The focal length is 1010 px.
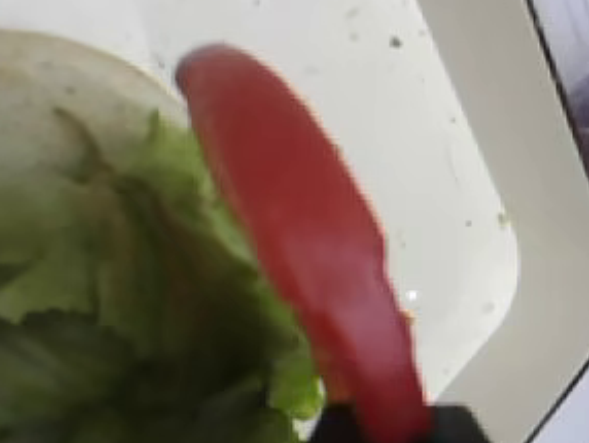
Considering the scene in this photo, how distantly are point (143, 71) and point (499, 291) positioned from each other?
119 mm

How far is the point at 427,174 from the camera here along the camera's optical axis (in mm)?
237

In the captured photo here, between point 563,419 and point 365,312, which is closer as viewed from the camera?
point 365,312

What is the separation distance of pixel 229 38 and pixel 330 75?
0.026m

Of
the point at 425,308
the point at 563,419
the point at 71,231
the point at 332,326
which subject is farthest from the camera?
the point at 563,419

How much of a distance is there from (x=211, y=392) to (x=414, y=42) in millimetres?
106

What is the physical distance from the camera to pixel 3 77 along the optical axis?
160mm

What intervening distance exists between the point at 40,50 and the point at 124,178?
28 millimetres

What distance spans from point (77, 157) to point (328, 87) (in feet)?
0.214

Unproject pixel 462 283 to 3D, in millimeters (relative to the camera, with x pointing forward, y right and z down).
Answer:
(252, 42, 16)

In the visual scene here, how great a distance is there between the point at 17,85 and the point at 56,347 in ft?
0.138

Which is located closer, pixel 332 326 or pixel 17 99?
pixel 332 326

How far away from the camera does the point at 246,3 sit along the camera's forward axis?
0.199 m

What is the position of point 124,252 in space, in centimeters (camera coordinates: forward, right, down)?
(14.7, -2.4, 0.4)

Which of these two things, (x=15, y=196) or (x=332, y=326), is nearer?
(x=332, y=326)

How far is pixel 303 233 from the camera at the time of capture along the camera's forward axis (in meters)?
0.105

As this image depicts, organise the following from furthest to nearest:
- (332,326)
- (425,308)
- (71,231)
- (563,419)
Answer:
(563,419) > (425,308) > (71,231) > (332,326)

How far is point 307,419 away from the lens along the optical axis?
0.192 metres

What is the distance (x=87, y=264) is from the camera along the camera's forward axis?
145 millimetres

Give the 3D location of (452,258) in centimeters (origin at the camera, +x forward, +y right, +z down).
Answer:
(24.8, 3.9, 0.9)

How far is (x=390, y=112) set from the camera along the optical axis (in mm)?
227

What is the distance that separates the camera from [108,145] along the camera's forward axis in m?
0.170

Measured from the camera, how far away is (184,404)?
15.6cm
